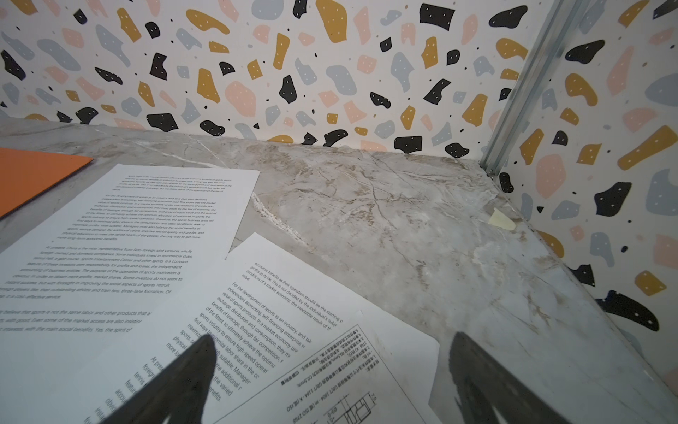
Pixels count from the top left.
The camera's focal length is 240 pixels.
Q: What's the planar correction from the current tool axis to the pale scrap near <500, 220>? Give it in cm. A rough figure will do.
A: right: 23, then down: 7
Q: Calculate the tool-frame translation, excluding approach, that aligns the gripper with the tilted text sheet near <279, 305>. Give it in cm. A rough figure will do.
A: left: 5, then down: 8
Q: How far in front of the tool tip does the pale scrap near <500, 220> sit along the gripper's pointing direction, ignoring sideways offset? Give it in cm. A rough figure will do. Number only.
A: 21
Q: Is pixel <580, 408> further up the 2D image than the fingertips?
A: no
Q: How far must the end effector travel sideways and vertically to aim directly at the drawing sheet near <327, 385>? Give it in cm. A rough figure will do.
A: left: 0, then down: 9
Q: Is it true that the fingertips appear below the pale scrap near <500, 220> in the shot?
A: yes
